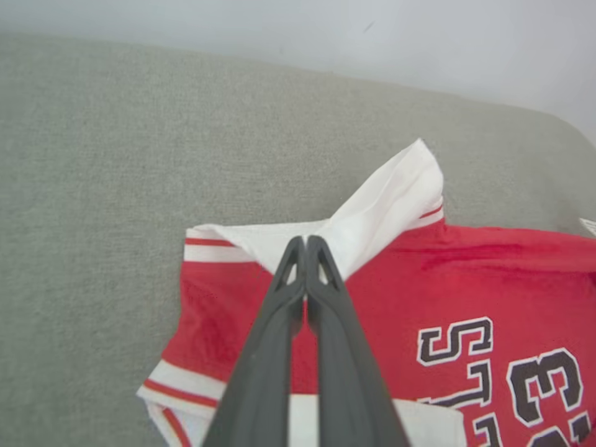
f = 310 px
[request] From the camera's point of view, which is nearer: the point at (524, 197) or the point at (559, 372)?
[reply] the point at (559, 372)
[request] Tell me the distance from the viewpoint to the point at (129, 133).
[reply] around 7.6 inches
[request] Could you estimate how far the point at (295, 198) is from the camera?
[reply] around 8.1 inches
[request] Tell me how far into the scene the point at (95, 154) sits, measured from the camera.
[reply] around 7.0 inches
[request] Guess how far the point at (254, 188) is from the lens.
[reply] around 7.9 inches
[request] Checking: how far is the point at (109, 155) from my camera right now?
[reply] around 7.1 inches
